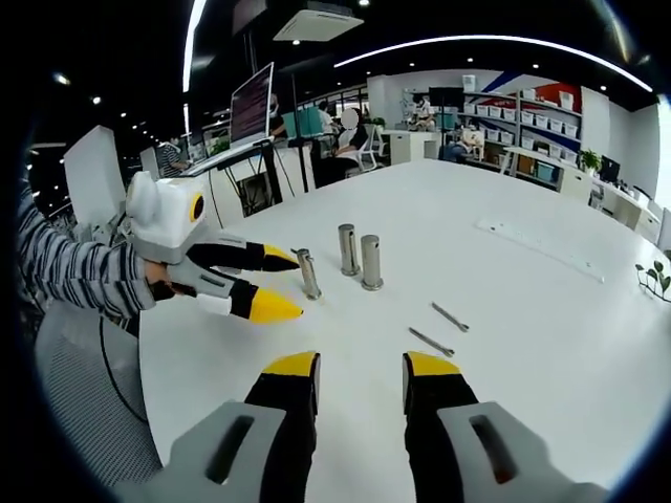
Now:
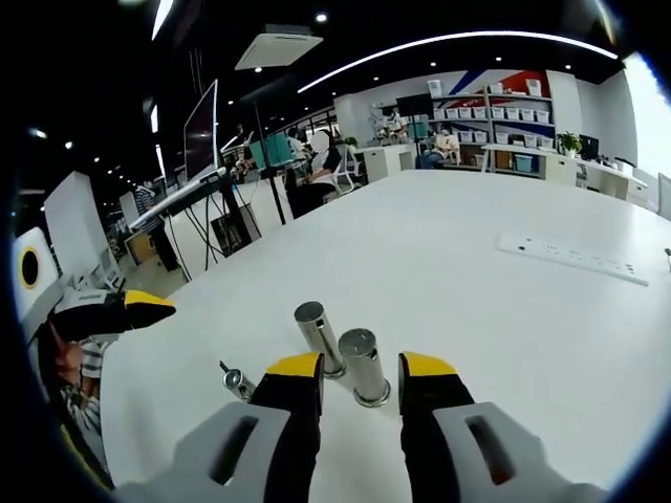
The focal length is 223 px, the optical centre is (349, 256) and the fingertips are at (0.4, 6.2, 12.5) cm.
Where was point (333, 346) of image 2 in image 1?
[355, 255]
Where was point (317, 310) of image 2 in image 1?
[350, 226]
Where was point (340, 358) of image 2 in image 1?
[356, 263]
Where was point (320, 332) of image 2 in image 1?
[349, 240]
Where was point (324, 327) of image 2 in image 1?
[353, 238]
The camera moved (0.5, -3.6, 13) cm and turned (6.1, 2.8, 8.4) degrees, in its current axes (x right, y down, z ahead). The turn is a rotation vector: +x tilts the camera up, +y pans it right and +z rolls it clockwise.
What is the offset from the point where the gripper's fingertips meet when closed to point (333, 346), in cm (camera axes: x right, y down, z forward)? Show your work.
Match in image 1: (355, 255)
Lens distortion: too large to triangulate
Estimated depth: about 14.5 cm
Right of the camera: about -1.1 cm
Down from the camera: about 6.2 cm
From the fingertips = (right, down, depth) - fingertips = (-1.1, 6.2, 14.5) - (0.4, 6.2, 12.5) = (-1.5, 0.0, 2.0) cm
Between the fingers? no
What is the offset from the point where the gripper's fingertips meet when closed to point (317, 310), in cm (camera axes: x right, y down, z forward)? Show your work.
Match in image 1: (350, 226)
Lens distortion: small
Without the rotation = (350, 226) rotated by (-6.1, -2.8, -8.4) degrees = (337, 251)
Disparity in y = 251 - 310 = -59 px
Pixels from centre = 251 - 256 = -5 px
Depth = (focal length * move down - pixels from centre * move ahead) / disparity = (223 * (-3.6) - (-5) * 13) / (-59) = (-802.8 - (-65)) / (-59) = -737.8 / (-59) = 12.5 cm
Right of the camera = (x - centre x) * depth / focal length = (317 - 349) * 12.5 / 223 = -1.8 cm
Down from the camera = (y - centre y) * depth / focal length = (310 - 256) * 12.5 / 223 = 3.0 cm
From the fingertips = (right, down, depth) - fingertips = (-1.8, 3.0, 12.5) - (0.4, 6.2, 12.5) = (-2.2, -3.2, 0.0) cm
Between the fingers? no
